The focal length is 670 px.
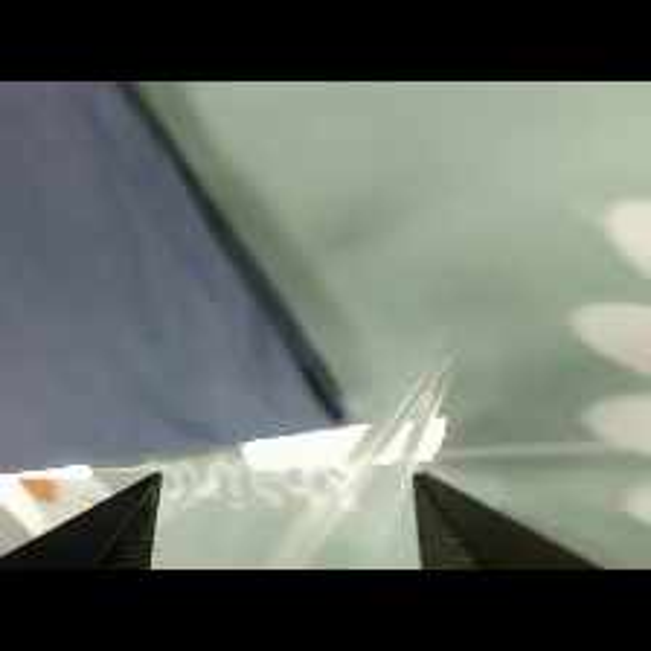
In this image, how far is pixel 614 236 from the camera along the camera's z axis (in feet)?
0.407

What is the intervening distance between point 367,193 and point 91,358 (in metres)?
0.134

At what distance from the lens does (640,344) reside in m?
0.133

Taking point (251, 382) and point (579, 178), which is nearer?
point (579, 178)

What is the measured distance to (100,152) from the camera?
180 millimetres

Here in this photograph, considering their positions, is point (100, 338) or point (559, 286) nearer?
point (559, 286)

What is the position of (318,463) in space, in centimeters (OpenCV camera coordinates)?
(1.1, 3.2, 20.8)

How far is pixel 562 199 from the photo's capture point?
0.126 m

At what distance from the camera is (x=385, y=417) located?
18.1 cm

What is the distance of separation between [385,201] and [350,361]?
47mm

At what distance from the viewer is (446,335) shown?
0.512 ft

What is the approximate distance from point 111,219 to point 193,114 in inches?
1.86

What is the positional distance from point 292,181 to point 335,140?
16 millimetres

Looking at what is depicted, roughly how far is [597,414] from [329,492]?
0.298 feet

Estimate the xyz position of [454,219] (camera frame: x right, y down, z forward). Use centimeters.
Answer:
(3.6, -3.0, 13.9)

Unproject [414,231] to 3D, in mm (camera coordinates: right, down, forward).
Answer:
(29, -29, 146)

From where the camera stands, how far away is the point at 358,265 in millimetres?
159

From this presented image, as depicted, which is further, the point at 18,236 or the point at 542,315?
the point at 18,236

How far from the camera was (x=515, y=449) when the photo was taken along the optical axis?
0.164m

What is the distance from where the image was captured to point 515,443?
0.164 meters

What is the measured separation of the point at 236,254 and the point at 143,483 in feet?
0.223
